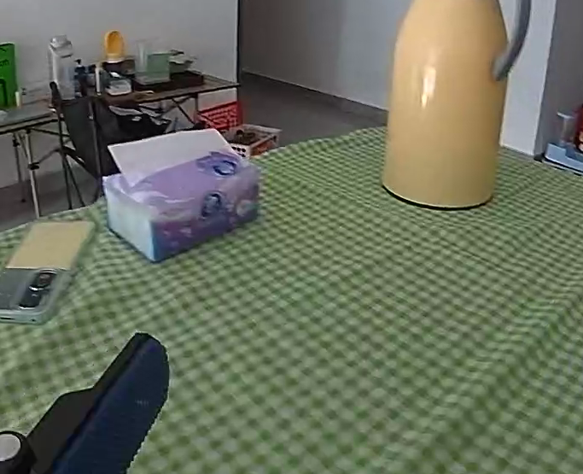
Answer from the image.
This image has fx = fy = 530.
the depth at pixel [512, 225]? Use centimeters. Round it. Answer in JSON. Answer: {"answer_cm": 54}
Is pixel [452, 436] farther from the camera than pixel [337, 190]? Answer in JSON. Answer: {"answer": false}
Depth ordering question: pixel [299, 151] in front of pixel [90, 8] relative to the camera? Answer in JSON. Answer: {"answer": true}
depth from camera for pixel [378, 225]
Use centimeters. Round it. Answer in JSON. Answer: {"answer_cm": 56}
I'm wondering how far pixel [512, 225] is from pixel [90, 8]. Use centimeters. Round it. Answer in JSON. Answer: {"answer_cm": 232}
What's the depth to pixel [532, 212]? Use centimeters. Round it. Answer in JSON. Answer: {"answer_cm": 58}
